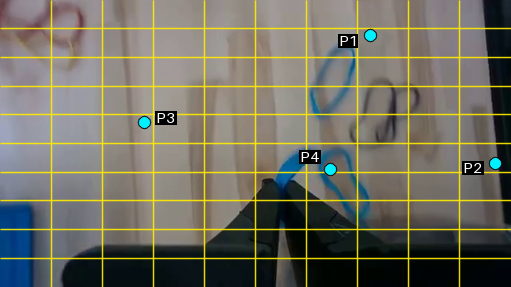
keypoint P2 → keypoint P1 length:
7 inches
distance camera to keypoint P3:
10 inches
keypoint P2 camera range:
11 inches
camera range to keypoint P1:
10 inches
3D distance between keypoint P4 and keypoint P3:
7 inches
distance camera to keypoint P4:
10 inches
